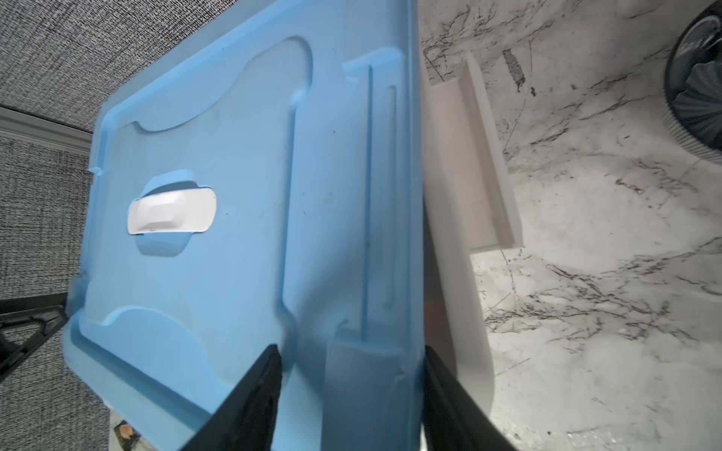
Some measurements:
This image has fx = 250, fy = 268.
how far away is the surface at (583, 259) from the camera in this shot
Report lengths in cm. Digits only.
21.8
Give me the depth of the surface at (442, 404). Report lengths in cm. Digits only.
7.0
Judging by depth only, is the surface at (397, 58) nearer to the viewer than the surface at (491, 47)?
yes
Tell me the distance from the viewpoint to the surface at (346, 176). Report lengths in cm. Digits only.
10.6
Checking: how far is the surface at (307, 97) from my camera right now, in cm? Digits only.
12.3
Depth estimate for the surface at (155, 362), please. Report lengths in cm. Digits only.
15.1
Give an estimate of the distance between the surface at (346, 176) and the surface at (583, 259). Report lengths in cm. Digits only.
23.8
